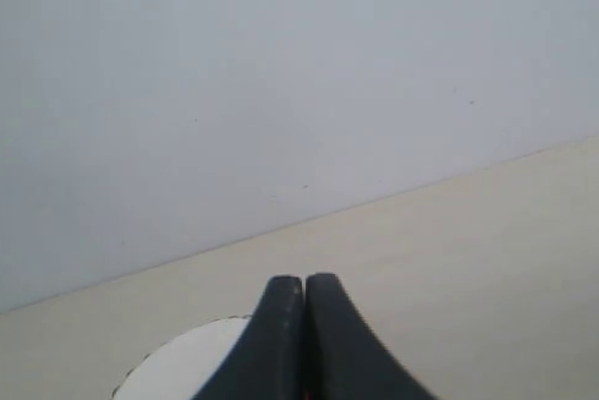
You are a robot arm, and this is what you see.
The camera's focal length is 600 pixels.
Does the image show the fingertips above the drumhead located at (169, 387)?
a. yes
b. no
a
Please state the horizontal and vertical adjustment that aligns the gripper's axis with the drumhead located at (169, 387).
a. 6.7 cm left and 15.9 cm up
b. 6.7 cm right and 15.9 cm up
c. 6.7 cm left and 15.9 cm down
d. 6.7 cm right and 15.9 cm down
c
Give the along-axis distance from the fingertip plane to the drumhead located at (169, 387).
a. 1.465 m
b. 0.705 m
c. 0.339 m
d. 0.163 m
d
